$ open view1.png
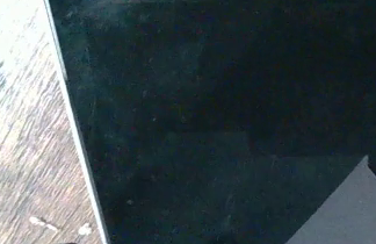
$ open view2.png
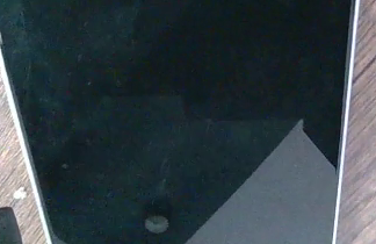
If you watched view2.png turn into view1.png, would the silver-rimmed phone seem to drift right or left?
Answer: right
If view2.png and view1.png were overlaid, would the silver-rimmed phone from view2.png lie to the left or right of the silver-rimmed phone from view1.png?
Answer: left
